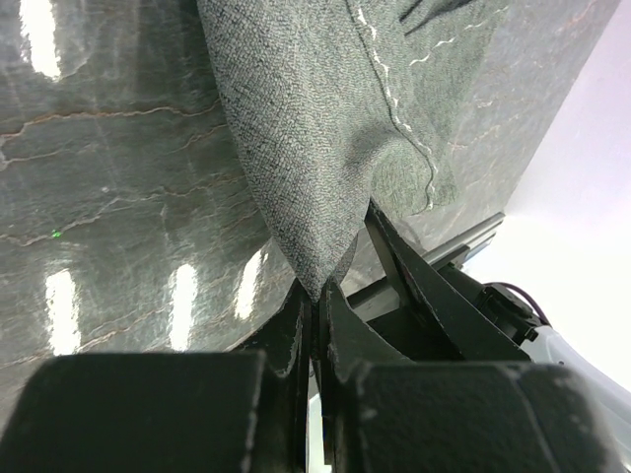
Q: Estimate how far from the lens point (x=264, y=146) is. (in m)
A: 0.132 m
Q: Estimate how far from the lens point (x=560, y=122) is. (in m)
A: 0.658 m
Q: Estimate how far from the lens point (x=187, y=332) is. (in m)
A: 0.200 m
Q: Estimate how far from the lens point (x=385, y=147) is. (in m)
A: 0.213 m
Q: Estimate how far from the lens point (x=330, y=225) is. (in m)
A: 0.154 m
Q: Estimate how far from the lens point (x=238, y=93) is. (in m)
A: 0.126 m
